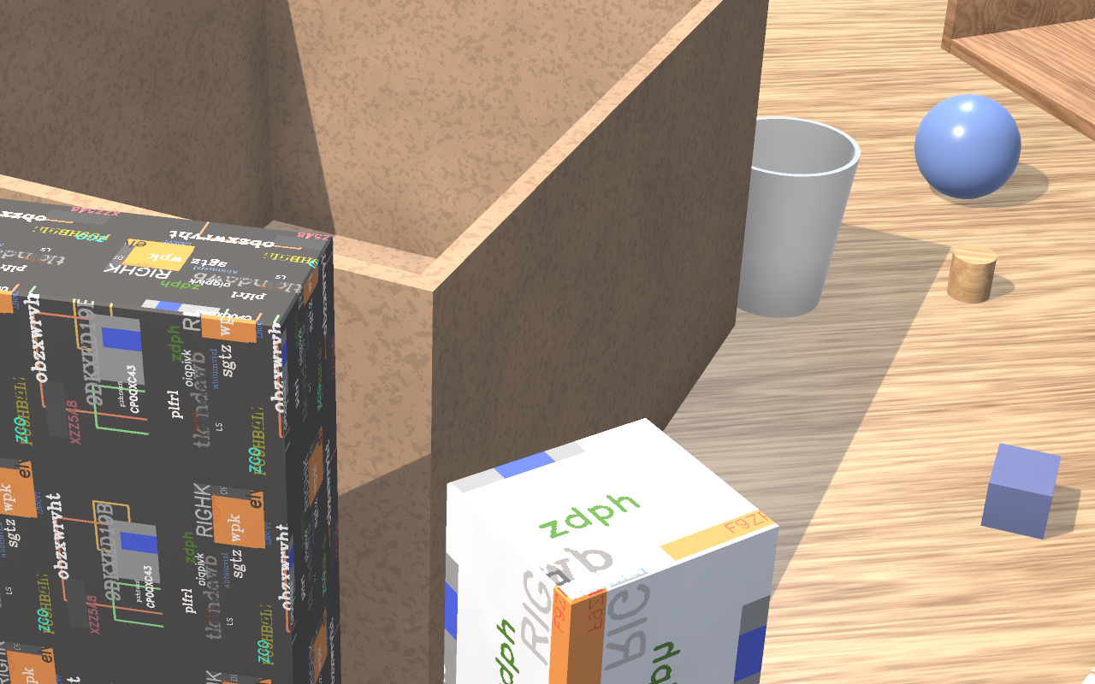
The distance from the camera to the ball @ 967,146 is 118.4 cm.
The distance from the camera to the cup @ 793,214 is 103.9 cm.
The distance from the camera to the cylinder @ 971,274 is 109.7 cm.
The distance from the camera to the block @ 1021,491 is 89.9 cm.
